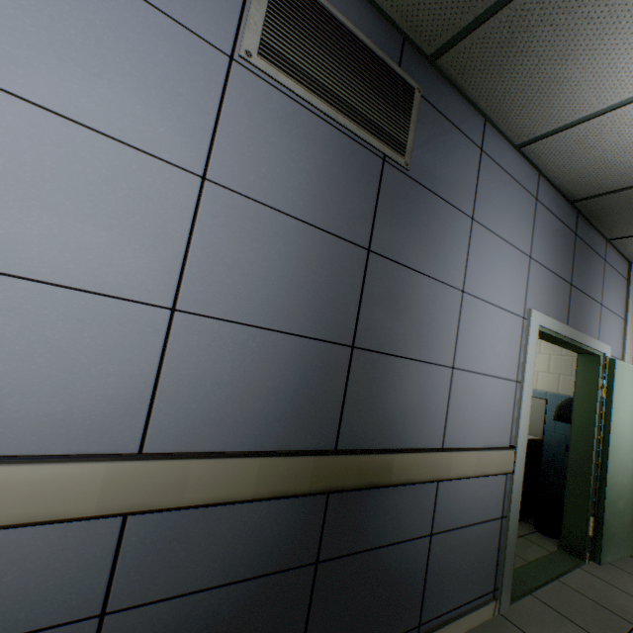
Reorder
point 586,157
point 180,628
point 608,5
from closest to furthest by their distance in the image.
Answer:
point 180,628 < point 608,5 < point 586,157

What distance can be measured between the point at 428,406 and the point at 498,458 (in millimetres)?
810

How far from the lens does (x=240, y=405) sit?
4.02 ft

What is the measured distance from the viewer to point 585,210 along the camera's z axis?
293 cm

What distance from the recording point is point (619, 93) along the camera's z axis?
178 centimetres

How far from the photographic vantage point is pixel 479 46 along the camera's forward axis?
1.67m

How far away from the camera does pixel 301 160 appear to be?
137 centimetres

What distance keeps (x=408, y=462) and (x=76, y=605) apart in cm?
141

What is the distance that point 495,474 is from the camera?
6.99 ft

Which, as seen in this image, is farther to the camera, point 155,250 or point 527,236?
point 527,236

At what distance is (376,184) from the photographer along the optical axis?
5.26ft

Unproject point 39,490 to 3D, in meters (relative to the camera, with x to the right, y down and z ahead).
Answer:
(-0.76, 0.47, 0.86)

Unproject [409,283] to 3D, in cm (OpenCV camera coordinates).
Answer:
(51, -18, 174)

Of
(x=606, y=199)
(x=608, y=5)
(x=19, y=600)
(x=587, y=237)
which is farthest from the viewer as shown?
(x=587, y=237)

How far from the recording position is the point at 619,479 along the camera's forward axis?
331cm

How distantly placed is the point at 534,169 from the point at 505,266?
92cm

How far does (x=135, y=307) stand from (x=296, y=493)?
37.3 inches

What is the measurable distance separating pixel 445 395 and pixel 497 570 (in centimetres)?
146

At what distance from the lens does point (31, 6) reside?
889 mm

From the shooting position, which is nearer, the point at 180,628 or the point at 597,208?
the point at 180,628

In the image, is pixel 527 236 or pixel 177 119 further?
pixel 527 236

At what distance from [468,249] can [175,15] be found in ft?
6.07

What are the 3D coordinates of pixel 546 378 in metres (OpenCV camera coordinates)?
(3.09, 0.83, 4.26)
